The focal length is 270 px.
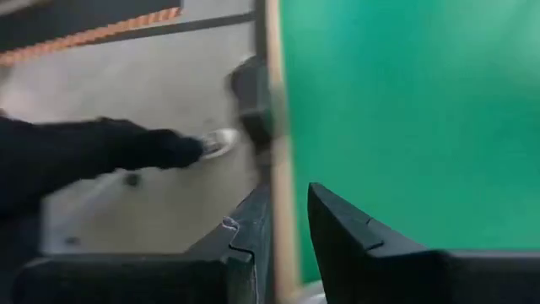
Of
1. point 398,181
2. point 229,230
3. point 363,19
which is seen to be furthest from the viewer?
point 363,19

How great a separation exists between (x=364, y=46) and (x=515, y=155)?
0.495 feet

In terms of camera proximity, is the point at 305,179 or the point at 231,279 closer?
the point at 231,279

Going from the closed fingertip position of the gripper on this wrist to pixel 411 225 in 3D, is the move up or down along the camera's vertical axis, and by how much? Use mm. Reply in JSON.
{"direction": "down", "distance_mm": 33}

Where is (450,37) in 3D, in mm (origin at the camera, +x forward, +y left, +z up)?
(250, -166, 106)

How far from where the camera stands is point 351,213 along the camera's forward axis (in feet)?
0.256

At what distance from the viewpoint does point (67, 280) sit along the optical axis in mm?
34

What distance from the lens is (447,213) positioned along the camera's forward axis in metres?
0.195

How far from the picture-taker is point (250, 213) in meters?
0.078

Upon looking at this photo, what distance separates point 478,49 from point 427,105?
2.97 inches

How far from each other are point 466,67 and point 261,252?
26.0 centimetres

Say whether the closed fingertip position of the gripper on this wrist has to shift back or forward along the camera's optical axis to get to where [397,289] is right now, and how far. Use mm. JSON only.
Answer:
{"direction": "back", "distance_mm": 63}

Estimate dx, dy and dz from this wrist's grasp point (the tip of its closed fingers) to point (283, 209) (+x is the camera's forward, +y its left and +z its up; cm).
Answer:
(10.3, 0.0, -2.5)

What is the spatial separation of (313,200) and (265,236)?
0.025 m

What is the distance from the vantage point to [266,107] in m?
0.190

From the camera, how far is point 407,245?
0.198 feet

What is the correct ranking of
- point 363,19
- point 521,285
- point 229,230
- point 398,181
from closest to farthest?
point 521,285
point 229,230
point 398,181
point 363,19

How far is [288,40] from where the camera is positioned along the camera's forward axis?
0.908 feet

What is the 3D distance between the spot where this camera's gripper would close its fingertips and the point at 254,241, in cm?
4.8

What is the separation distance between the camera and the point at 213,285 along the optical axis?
0.115 feet

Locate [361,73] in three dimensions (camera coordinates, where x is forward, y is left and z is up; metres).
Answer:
(0.250, -0.084, 0.073)

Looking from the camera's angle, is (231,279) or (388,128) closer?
(231,279)

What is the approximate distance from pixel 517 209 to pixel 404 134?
0.294 feet

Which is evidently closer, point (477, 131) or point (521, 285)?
point (521, 285)

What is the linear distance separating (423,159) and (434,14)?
0.153m

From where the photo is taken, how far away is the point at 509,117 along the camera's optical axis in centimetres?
21.3

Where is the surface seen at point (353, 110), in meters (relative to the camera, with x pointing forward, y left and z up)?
(0.237, -0.072, 0.037)
